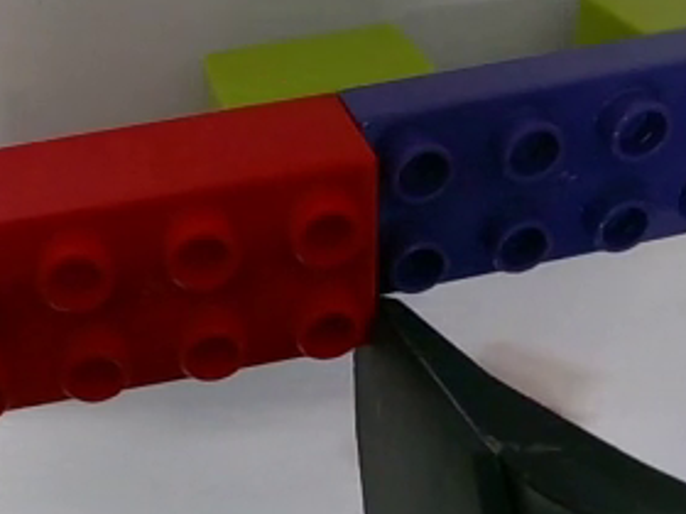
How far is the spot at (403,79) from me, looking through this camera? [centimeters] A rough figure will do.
I'd estimate 14 centimeters.
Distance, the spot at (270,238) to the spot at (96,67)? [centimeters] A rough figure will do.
Straight line: 5 centimeters.
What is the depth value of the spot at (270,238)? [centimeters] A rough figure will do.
12 centimeters.
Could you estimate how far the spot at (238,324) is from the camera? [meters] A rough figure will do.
It's about 0.13 meters away.
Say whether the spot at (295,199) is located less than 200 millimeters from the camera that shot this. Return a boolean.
true
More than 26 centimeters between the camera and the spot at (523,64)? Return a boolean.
false
